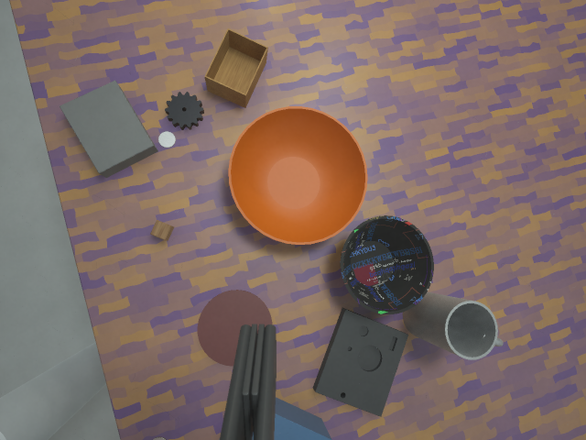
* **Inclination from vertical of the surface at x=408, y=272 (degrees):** 29
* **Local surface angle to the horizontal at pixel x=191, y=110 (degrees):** 1
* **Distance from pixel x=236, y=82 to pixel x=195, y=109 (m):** 0.075
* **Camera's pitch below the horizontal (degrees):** 80
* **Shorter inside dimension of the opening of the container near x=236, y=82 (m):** 0.056
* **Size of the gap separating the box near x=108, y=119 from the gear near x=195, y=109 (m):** 0.034
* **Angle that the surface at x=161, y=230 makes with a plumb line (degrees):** 90
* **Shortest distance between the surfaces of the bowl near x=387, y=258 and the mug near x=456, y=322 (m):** 0.013
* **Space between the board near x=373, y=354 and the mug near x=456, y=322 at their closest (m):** 0.007
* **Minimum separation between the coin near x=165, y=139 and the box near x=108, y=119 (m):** 0.007
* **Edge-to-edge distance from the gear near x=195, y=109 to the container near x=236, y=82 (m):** 0.019
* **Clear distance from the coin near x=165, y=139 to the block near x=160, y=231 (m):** 0.103
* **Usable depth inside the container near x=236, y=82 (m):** 0.039
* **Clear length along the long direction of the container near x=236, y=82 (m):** 0.074
